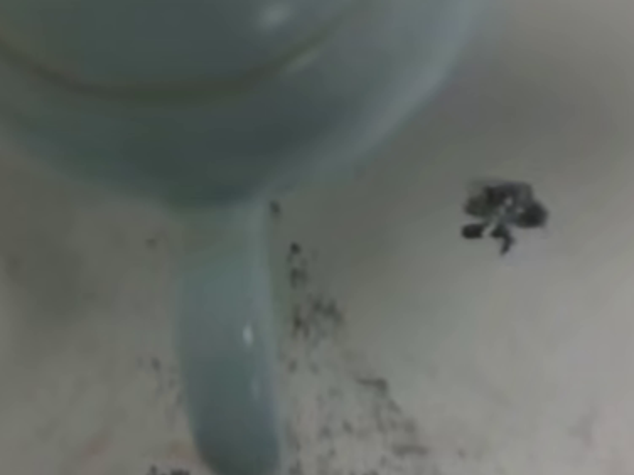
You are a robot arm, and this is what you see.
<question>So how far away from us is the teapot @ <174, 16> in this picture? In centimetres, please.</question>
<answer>Roughly 16.1 cm.</answer>
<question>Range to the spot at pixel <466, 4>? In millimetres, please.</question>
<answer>165 mm or so.</answer>
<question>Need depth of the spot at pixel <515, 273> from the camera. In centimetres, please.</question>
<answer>Around 17.2 cm.</answer>
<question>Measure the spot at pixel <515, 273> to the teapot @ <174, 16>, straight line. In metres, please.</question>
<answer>Looks like 0.069 m.</answer>
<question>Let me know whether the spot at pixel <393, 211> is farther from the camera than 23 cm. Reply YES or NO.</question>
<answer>NO</answer>
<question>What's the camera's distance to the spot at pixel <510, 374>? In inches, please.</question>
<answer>Approximately 6.9 in.</answer>
